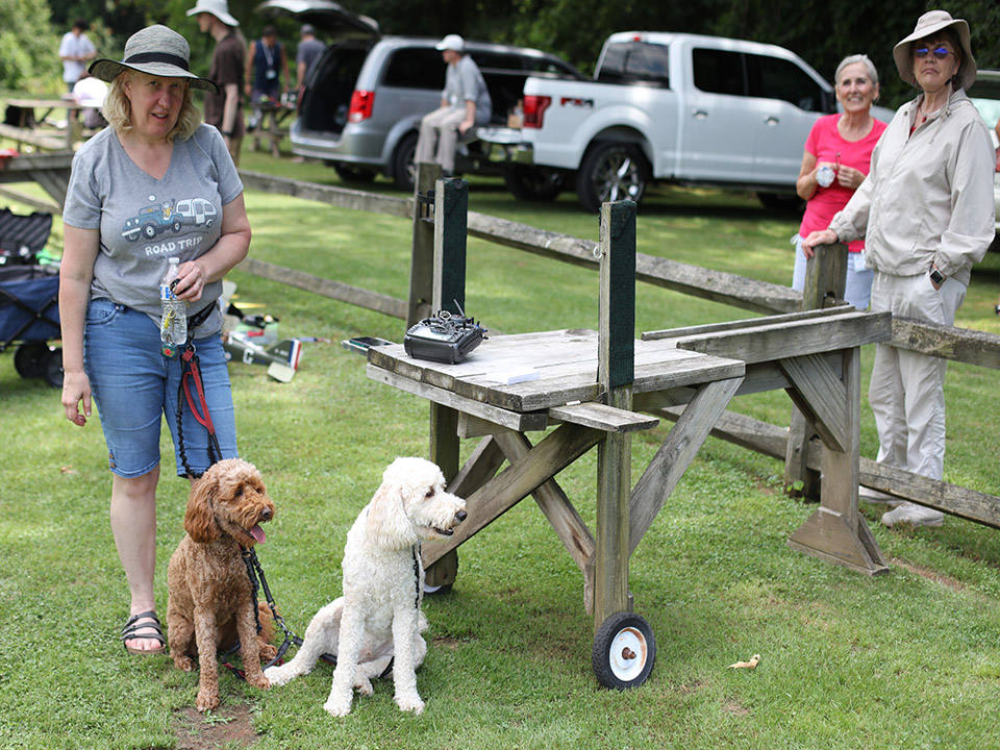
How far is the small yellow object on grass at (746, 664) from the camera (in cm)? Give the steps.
Endpoints: (729, 668), (760, 655)
Real size ≈ 12.4 cm
Size in pixels = √((760 - 729)² + (668 - 655)²) = 34 px
Focal length ≈ 1050 px
Distance = focal length × real size / size in pixels = 1050 × 12.4 / 34 = 382.9 cm
